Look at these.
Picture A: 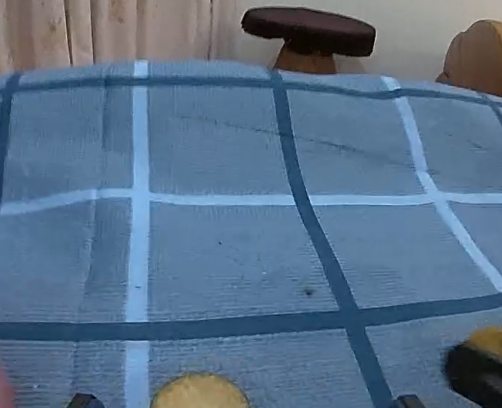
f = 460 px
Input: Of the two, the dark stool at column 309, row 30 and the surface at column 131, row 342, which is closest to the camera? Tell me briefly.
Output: The surface at column 131, row 342 is nearer the lens.
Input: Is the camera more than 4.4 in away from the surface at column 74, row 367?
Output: Yes.
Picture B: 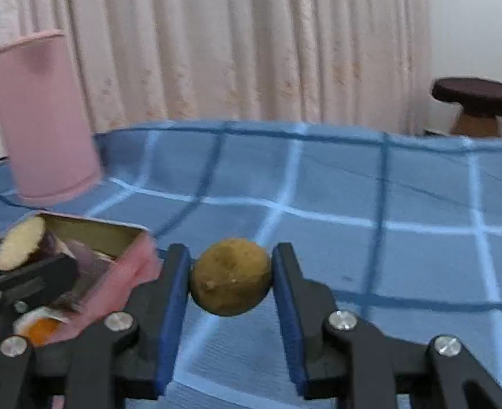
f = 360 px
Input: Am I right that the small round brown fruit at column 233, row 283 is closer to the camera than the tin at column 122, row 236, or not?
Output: Yes.
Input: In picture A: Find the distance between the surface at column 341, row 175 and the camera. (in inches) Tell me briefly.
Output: It's roughly 12.5 in from the lens.
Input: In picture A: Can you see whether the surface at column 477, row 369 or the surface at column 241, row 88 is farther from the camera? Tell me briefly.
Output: I think the surface at column 241, row 88.
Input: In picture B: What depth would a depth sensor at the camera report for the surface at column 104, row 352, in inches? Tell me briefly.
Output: Somewhere near 2.7 in.
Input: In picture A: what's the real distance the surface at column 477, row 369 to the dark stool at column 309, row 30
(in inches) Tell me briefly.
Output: Roughly 74.9 in in a straight line.
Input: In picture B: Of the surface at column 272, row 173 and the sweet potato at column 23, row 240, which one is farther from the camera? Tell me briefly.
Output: Looks like the surface at column 272, row 173.
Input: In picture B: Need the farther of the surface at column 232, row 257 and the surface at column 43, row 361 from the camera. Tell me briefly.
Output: That would be the surface at column 232, row 257.
